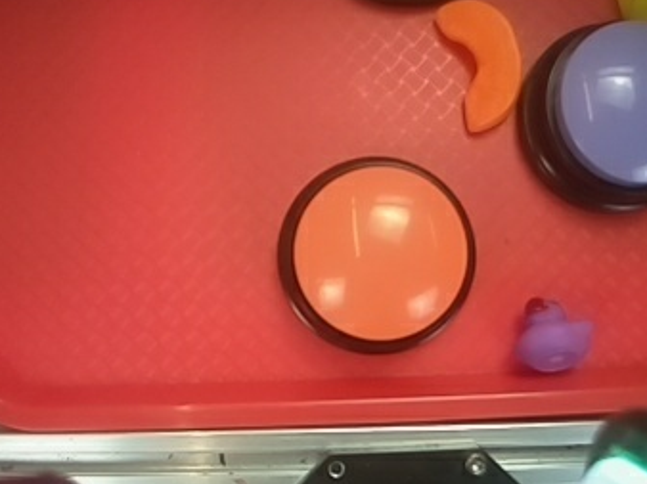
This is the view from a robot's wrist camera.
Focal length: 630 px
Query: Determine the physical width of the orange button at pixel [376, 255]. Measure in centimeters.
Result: I'd put it at 8.0 cm.
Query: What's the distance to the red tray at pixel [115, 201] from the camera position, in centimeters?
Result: 28.7 cm or so.
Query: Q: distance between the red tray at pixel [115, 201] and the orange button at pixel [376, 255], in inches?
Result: Approximately 4.9 in.
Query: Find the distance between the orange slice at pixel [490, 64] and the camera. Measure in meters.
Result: It's about 0.285 m away.
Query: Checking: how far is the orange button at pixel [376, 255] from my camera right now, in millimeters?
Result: 257 mm.
